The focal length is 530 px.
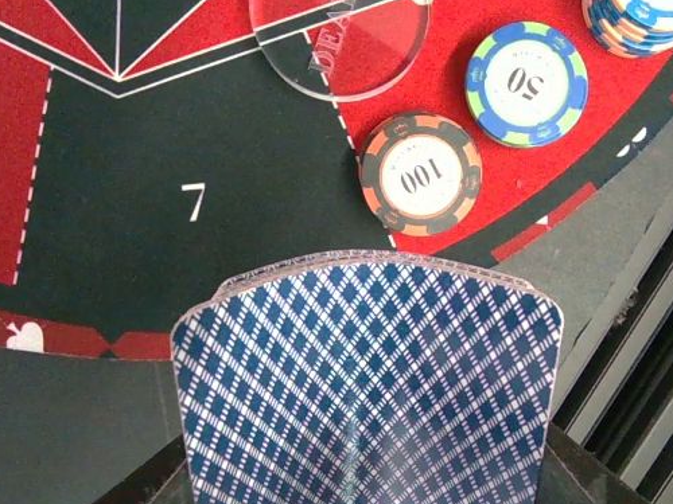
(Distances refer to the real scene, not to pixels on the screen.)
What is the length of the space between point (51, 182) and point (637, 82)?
0.21m

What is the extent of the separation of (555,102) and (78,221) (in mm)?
170

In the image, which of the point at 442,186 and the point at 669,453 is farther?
the point at 669,453

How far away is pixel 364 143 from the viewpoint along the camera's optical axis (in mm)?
186

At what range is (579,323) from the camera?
19.4 cm

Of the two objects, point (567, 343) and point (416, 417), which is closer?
point (416, 417)

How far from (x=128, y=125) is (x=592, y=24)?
0.542 feet

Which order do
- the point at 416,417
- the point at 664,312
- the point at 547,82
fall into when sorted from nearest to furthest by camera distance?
1. the point at 416,417
2. the point at 547,82
3. the point at 664,312

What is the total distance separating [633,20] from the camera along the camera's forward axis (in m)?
0.16

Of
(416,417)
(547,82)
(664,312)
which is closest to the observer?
(416,417)

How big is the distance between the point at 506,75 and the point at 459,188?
0.04 meters

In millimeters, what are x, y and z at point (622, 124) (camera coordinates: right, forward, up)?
(103, 183, 46)

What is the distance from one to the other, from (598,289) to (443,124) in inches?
3.43

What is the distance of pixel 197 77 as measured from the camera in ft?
0.61

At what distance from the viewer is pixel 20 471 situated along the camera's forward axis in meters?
0.20

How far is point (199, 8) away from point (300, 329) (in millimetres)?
150

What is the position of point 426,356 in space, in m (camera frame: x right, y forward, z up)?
(0.013, 0.077, -0.016)

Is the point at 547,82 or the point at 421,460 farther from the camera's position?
the point at 547,82

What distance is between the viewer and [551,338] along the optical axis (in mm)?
73

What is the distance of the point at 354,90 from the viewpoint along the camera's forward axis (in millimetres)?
182

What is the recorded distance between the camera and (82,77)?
0.19 m

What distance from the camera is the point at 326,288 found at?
75mm

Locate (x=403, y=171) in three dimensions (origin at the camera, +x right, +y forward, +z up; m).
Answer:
(0.022, 0.174, 0.027)
